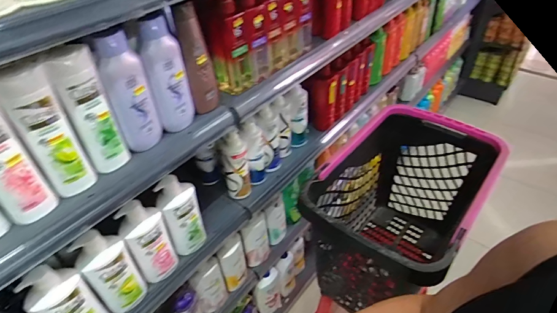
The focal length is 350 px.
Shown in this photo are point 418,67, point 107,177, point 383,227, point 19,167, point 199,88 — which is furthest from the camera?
point 418,67

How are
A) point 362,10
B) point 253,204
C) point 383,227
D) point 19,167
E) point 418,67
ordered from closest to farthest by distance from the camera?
point 19,167, point 253,204, point 362,10, point 383,227, point 418,67

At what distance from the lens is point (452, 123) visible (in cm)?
108.0

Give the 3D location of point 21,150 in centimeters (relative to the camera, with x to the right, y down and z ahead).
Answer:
(-36.7, -0.8, 49.7)

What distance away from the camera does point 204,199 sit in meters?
1.084

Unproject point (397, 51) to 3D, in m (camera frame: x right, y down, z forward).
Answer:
(0.594, -0.520, 1.730)

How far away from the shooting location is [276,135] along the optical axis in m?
1.076

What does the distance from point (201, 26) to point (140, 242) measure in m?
0.458

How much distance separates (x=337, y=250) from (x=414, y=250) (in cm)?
49.1

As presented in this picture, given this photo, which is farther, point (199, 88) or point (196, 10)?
point (199, 88)

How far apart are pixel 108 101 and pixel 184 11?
0.687 ft

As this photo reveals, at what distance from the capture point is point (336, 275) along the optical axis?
3.329ft

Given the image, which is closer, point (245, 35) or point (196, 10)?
point (196, 10)

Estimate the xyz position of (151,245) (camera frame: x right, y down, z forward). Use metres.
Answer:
(-0.275, 0.192, 0.753)

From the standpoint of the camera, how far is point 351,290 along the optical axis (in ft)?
3.287

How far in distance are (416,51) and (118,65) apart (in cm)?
152.5

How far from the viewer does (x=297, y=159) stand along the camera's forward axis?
4.058 ft

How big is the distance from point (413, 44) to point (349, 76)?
0.845 meters

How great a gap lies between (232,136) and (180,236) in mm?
286

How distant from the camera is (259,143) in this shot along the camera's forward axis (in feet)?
3.305

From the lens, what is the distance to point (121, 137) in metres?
0.624

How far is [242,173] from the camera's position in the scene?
38.91 inches
